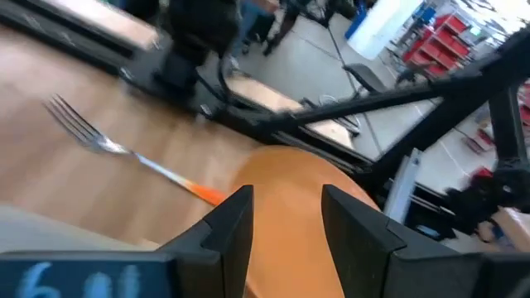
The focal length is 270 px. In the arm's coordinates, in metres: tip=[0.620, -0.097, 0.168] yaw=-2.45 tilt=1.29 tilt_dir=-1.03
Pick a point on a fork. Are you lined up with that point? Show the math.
Fork: pixel (93, 140)
Spot straight below the gripper: below the image
Error right in the image ≈ -0.130 m
Error up in the image ≈ 0.148 m
Image right, in the arm's axes = (cos(yaw), sin(yaw)) = (cos(-2.45), sin(-2.45)) = (-0.770, -0.638)
Image up, in the arm's axes = (-sin(yaw), cos(yaw)) = (0.638, -0.770)
Move = error right × image right + error up × image up = -0.130 × (-0.770, -0.638) + 0.148 × (0.638, -0.770) = (0.195, -0.031) m
Target = tip + move = (0.620, -0.097) + (0.195, -0.031) = (0.815, -0.128) m
Length of the move = √(0.195² + (-0.031)²) = 0.197 m
Lined up (within 0.02 m)? 0.197 ≥ 0.02, so no
